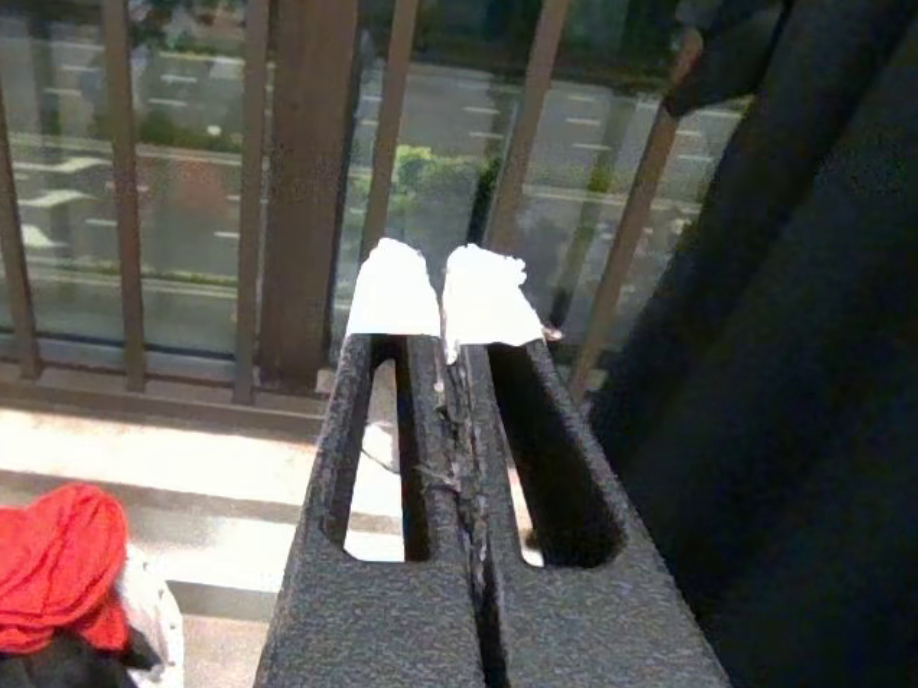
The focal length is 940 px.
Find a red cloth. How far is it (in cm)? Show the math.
Pixel: (15, 570)
Endpoints: (9, 506), (26, 654)
Size in the image = √((26 − 9)² + (654 − 506)²) = 149 px
Real size ≈ 14.1 cm
Distance = focal length × real size / size in the image = 940 × 14.1 / 149 = 89.0 cm
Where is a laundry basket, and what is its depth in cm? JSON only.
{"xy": [156, 656], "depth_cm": 94.2}
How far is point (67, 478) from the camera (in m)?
1.091
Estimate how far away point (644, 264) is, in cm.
98.1
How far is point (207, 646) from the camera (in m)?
1.113
